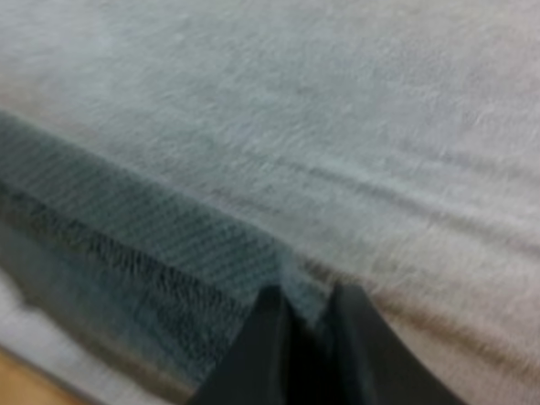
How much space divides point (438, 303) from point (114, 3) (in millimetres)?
386

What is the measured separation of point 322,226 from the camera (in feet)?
1.302

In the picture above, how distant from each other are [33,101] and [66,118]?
4.2 cm

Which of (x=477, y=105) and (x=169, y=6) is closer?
(x=477, y=105)

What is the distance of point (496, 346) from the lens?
1.123ft

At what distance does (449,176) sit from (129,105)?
0.881 feet

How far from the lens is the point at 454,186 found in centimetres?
37.9

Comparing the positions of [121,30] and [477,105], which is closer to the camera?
[477,105]

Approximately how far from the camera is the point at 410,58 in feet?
1.369

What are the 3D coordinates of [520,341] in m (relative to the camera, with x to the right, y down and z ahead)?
(0.153, 0.085, 0.339)

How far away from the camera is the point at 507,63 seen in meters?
0.394

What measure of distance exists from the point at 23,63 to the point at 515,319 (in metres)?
0.467

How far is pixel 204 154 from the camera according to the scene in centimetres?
44.3

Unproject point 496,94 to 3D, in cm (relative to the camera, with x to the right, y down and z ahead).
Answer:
(15.9, -7.6, 39.0)

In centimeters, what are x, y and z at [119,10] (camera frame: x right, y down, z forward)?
(-13.6, -17.4, 51.3)

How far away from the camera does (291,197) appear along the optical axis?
16.16 inches

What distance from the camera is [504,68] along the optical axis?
1.293ft

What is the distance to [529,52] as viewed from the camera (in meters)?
0.392

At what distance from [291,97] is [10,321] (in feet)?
0.929

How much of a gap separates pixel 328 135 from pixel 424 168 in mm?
75
